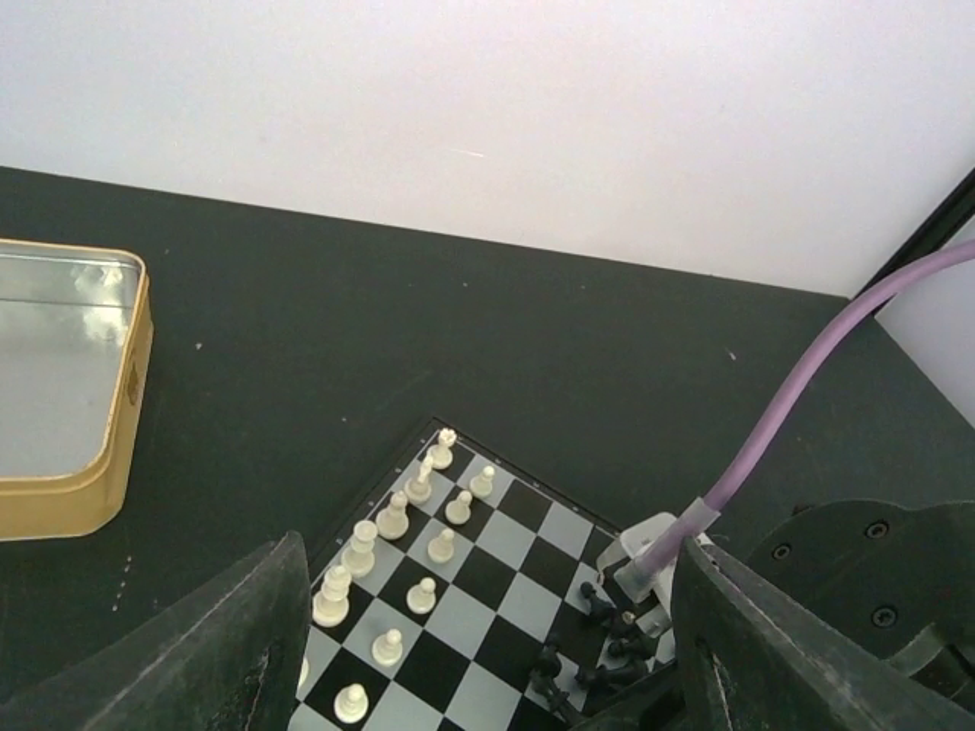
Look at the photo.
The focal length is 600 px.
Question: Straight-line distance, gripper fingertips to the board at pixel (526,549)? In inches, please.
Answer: 11.7 inches

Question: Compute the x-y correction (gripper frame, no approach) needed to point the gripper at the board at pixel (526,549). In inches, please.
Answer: right by 0.8 inches and down by 7.7 inches

